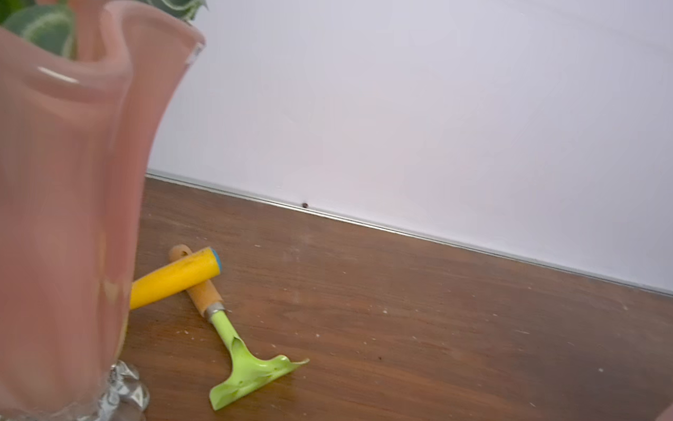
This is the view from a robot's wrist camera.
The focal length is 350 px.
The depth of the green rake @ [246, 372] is 26 cm.
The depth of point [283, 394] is 26 cm.
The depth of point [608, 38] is 50 cm.
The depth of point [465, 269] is 49 cm.
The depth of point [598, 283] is 57 cm.
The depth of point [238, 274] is 36 cm.
